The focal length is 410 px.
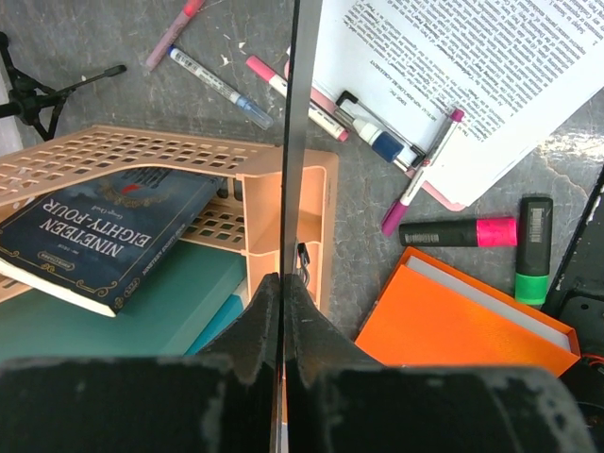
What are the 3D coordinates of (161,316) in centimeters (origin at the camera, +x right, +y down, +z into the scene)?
(-12.5, 8.0, 35.9)

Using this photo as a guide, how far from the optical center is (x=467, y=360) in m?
0.413

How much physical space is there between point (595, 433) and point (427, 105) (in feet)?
0.957

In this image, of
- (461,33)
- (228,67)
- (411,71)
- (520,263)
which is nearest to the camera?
(461,33)

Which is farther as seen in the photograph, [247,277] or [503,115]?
[247,277]

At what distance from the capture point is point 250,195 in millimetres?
378

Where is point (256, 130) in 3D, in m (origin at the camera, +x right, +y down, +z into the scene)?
(-0.050, -0.103, 0.437)

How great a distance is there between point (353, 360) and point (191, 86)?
427 mm

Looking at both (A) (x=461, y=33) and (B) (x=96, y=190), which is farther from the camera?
(B) (x=96, y=190)

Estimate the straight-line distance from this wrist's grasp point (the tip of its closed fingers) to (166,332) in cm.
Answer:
23.6

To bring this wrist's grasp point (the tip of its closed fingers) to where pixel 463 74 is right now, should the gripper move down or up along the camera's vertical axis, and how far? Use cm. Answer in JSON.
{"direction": "up", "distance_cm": 14.5}

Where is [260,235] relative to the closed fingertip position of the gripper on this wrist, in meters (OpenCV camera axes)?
(-0.036, -0.010, 0.260)

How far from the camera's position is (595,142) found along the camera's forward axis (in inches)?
13.09

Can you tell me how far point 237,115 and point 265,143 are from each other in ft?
0.141

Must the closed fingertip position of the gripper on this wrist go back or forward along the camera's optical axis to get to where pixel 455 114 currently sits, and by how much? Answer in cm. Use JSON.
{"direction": "forward", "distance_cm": 19.5}

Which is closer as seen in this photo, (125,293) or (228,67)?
(125,293)

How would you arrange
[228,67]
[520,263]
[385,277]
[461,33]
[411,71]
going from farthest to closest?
[385,277] → [228,67] → [520,263] → [411,71] → [461,33]

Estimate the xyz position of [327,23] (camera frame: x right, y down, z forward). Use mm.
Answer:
(22, -178, 358)

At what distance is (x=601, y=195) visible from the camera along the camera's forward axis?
34.7 centimetres

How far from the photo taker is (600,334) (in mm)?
395

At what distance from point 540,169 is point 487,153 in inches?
1.81

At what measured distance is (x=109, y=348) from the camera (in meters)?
0.333

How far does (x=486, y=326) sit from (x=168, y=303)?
11.72 inches

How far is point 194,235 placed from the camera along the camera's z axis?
1.400 feet

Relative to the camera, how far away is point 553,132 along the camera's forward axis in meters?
0.340

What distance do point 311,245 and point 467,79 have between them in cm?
21.3

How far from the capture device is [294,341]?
84mm
